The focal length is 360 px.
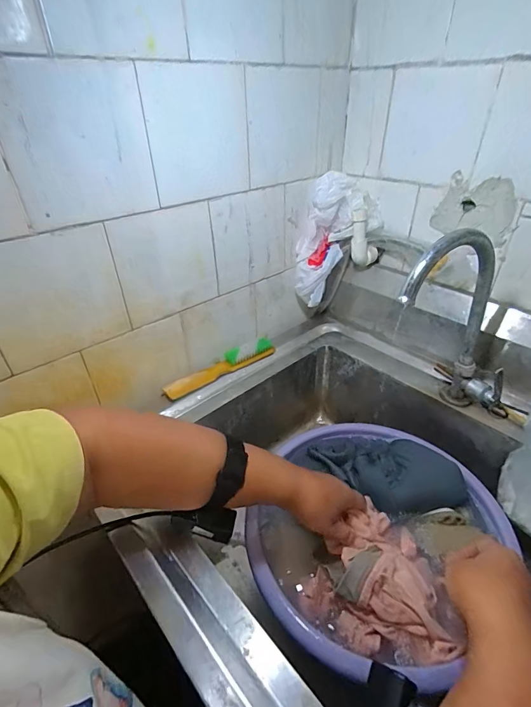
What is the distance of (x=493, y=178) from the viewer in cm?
50.0

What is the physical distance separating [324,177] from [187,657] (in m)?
0.651

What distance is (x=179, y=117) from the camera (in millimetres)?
440

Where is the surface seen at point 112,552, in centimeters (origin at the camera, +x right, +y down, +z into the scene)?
(-24.5, 31.9, 57.6)

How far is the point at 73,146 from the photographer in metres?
0.383

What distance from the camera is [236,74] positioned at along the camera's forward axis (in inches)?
18.08

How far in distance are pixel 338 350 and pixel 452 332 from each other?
196 mm

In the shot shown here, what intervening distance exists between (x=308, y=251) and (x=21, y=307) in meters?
0.450

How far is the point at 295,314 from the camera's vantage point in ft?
2.458

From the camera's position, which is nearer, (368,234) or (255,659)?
(255,659)

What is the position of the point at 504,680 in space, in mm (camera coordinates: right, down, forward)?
(155, 212, 233)

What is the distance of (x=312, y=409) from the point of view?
0.760 meters

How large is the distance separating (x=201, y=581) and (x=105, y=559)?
11.90 inches

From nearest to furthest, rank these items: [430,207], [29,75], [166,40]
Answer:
[29,75] → [166,40] → [430,207]

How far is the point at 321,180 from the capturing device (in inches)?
24.06

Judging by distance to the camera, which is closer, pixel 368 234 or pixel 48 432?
pixel 48 432

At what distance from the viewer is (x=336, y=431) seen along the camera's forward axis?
0.602 meters

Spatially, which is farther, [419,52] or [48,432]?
[419,52]

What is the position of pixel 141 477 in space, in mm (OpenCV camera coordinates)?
(-118, 119, 345)

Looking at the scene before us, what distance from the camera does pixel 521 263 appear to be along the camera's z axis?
1.671 ft

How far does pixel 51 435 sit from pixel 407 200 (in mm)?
598

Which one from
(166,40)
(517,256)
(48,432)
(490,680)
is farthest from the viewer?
(517,256)

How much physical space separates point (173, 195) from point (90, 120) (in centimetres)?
11.9
